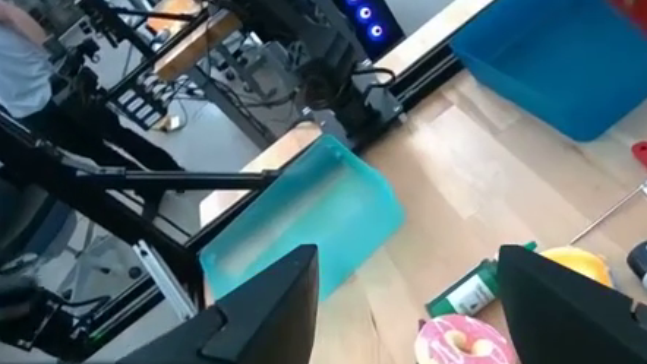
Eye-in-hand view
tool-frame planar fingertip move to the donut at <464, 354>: 65 mm to the right; 205 mm down.
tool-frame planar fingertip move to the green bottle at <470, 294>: 82 mm to the right; 196 mm down.
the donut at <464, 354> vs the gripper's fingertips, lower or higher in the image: Lower.
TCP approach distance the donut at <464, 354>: 212 mm.
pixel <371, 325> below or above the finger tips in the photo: Below.
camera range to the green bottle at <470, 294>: 442 mm.
